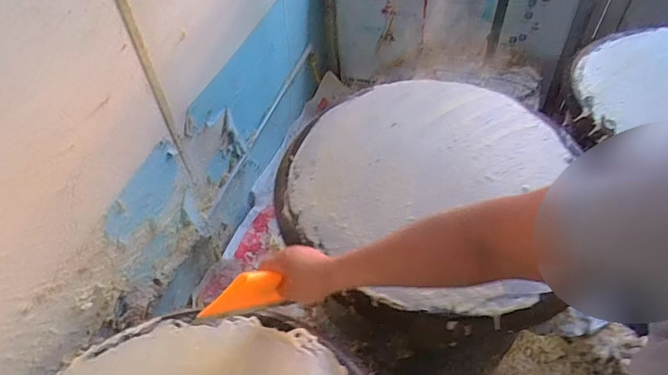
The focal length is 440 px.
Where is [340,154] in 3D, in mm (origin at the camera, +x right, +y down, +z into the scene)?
(14, -70, 935)

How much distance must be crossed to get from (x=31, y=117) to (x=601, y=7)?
209.0 cm

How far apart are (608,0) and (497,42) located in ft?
1.482

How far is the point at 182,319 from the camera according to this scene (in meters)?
0.730

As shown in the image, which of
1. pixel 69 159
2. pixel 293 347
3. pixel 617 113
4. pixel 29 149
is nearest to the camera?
pixel 293 347

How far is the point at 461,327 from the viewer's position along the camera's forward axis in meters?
0.699

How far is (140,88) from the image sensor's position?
101.2cm

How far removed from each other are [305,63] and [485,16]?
823 mm

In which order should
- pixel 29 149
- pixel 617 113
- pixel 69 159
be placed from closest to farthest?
pixel 29 149
pixel 69 159
pixel 617 113

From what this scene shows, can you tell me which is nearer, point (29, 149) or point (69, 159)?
point (29, 149)

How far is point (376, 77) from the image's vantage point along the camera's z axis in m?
2.326

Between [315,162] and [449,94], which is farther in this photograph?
[449,94]

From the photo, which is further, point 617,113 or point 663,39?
point 663,39

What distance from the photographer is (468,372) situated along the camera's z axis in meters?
1.023

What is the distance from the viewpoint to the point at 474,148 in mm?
926

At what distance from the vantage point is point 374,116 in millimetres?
1019

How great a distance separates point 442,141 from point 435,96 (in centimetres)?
16.8

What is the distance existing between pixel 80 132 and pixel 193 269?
2.191 ft

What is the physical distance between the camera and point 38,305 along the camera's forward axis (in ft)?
2.840

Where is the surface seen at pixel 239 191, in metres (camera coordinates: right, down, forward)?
(-0.351, 0.016, 1.629)

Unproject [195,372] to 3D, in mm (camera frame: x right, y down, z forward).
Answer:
(-207, 276, 658)

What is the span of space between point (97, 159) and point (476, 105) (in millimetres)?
849

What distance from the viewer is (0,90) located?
697 mm
